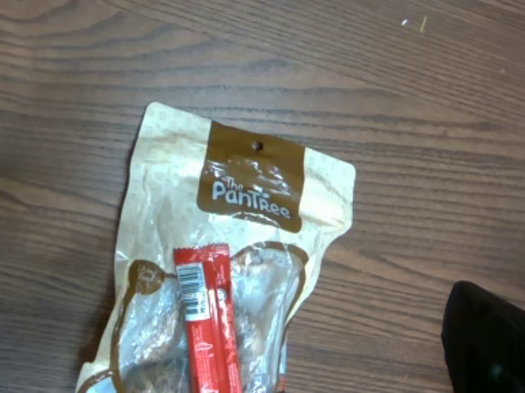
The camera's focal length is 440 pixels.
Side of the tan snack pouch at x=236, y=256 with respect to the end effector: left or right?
The lateral correction needed for the tan snack pouch at x=236, y=256 is to the right.
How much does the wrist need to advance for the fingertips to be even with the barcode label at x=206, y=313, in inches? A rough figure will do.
Looking down the gripper's axis, the fingertips are behind the barcode label at x=206, y=313 by 5 in.
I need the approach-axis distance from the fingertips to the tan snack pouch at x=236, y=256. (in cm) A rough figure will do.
Only counting the approach direction, the tan snack pouch at x=236, y=256 is forward of the fingertip plane by 14 cm.
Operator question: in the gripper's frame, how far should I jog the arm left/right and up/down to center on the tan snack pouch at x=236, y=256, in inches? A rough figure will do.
To center the tan snack pouch at x=236, y=256 on the tool axis, the gripper moves 1 in right and 4 in down.
